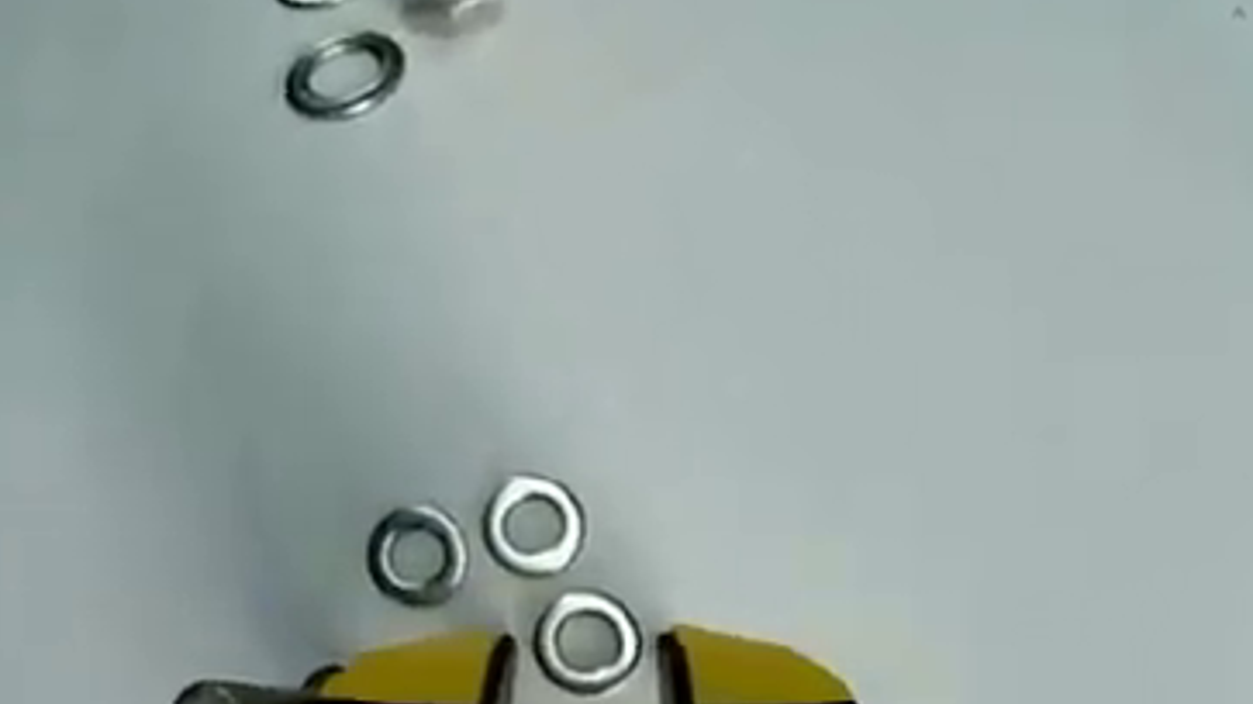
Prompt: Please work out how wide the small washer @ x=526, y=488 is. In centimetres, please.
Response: 1.8 centimetres

